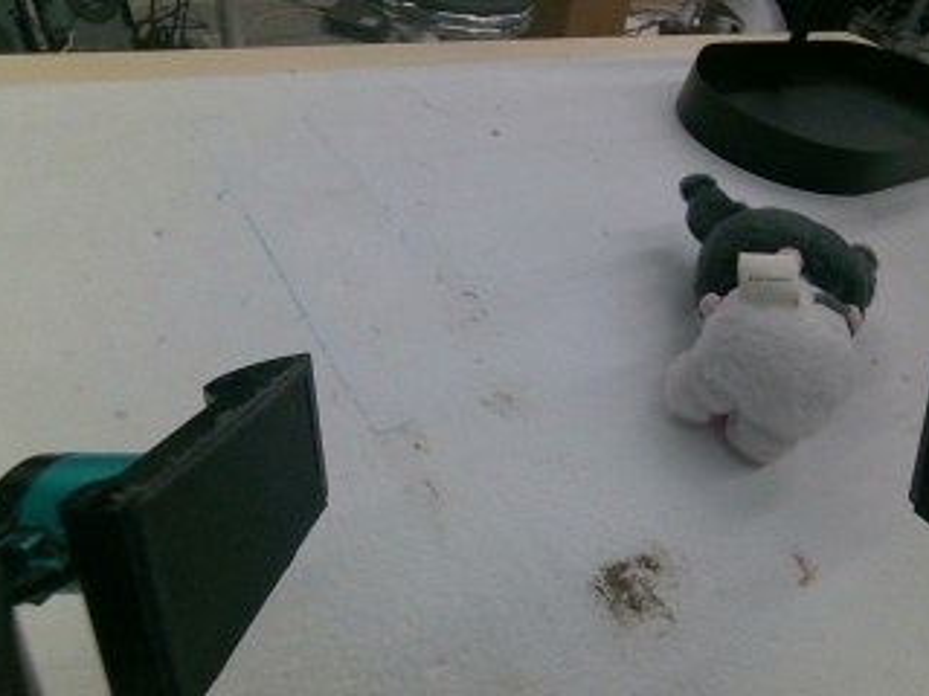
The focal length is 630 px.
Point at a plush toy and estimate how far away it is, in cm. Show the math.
Location: (762, 375)
Edges: (710, 422), (815, 301)
Size in pixels = √((815 - 710)² + (422 - 301)²) = 160 px
True size ≈ 5.1 cm
Depth = focal length · true size / size in pixels = 630 · 5.1 / 160 = 20.1 cm
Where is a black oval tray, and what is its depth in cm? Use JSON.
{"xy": [834, 117], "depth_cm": 48.3}
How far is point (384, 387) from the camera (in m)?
0.208
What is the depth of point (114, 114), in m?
0.292
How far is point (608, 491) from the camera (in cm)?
19.6
